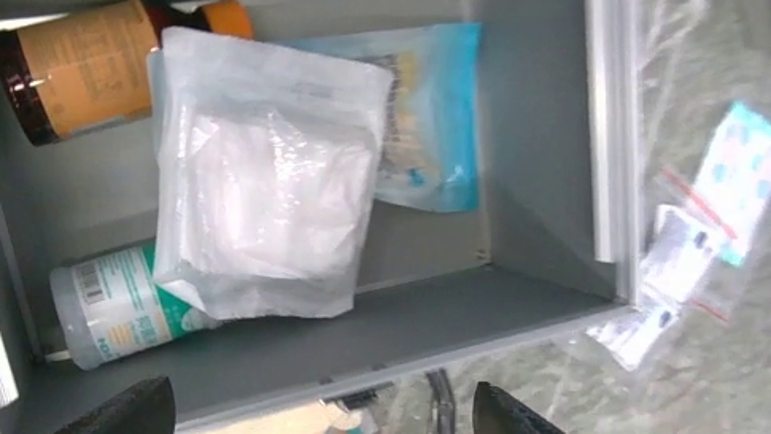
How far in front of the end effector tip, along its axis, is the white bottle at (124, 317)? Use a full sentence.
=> Ignoring sideways offset, the white bottle at (124, 317) is ahead of the fingertips along the approach axis by 10 centimeters.
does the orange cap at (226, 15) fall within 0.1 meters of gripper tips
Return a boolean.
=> false
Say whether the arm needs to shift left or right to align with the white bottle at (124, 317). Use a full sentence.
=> To bring the tool in line with the white bottle at (124, 317), nudge it left.
